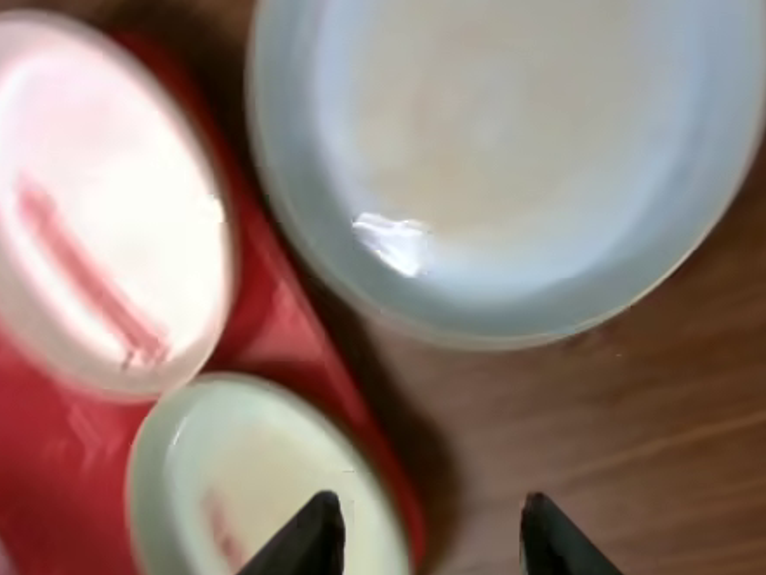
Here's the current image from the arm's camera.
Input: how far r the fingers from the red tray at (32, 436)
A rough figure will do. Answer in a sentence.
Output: The distance from the fingertips to the red tray at (32, 436) is 0.40 meters.
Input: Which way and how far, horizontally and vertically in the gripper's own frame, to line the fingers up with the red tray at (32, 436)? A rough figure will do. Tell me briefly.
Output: It's 0.27 meters to the left and 0.16 meters down.
